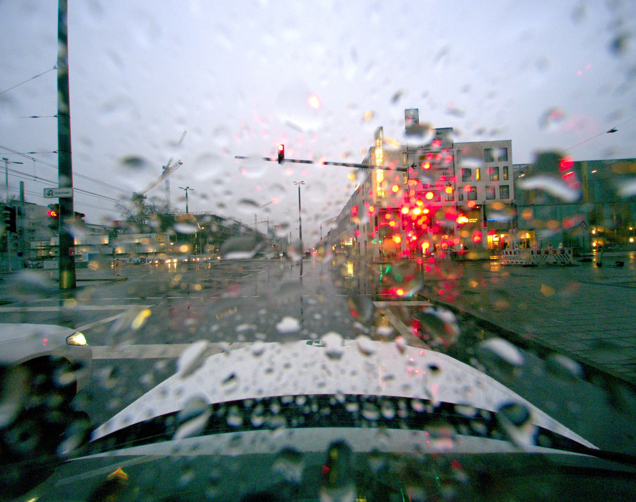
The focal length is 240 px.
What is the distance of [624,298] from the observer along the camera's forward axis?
5.69 metres

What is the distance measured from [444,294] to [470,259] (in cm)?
1928

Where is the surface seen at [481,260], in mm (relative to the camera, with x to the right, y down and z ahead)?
(15548, 1100, 23321)

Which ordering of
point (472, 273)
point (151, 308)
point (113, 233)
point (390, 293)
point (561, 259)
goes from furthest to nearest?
point (113, 233) → point (561, 259) → point (472, 273) → point (390, 293) → point (151, 308)

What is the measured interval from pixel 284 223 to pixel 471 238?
3704cm

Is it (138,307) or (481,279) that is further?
(481,279)

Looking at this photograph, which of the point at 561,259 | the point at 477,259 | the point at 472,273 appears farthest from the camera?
the point at 477,259

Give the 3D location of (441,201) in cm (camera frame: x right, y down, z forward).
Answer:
(2236, -889, 4465)

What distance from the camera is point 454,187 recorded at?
10403 mm

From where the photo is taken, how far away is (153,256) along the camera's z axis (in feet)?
197

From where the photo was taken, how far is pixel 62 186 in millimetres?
9977

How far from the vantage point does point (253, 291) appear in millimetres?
8831

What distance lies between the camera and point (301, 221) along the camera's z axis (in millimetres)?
46002

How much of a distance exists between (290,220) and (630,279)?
3571 cm

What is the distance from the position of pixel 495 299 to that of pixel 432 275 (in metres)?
6.42

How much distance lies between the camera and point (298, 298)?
7351 millimetres

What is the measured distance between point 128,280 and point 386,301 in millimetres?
13689

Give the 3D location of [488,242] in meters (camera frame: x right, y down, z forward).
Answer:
(30.96, -1.40, 44.30)

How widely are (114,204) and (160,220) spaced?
82.3 metres

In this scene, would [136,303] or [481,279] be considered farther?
[481,279]

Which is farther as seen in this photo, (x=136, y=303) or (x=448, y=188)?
(x=448, y=188)

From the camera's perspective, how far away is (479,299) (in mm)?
6421

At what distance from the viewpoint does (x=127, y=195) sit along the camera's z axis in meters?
11.3
